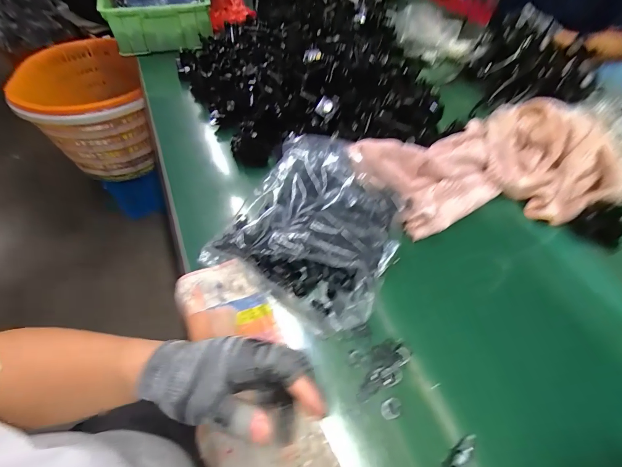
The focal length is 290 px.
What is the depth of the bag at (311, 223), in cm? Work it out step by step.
Opposite edges: (222, 232), (369, 319)
Physical size ~ 26.3 cm
Size in the image = sqrt((369 - 222)**2 + (319 - 232)**2) = 171 px
Depth = focal length * physical size / size in the image = 290 * 26.3 / 171 = 44.6 cm
